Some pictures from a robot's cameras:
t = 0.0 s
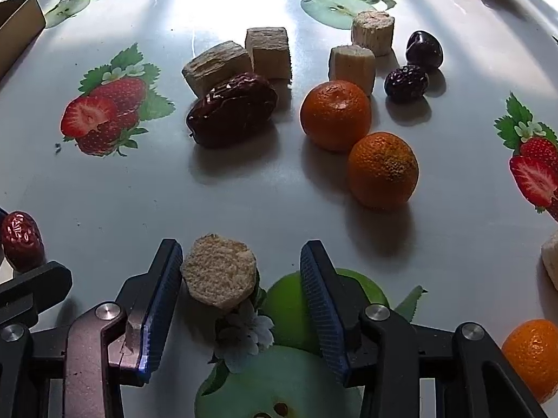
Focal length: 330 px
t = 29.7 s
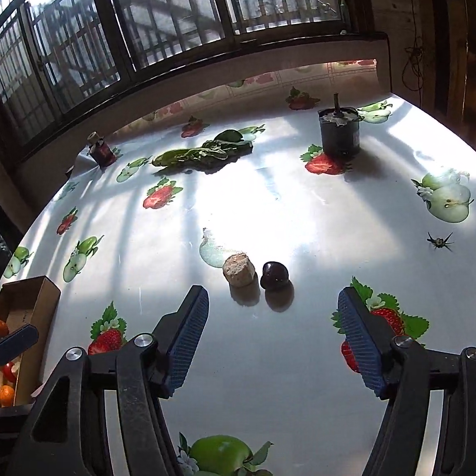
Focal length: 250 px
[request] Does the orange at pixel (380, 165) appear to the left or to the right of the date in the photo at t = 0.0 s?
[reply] right
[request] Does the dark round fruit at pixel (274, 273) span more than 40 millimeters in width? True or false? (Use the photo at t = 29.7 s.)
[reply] False
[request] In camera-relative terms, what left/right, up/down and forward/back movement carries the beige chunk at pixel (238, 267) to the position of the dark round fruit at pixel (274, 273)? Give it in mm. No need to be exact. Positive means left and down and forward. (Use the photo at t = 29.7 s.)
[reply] [-33, 3, -10]
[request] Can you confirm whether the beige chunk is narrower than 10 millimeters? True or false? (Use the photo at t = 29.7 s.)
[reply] False
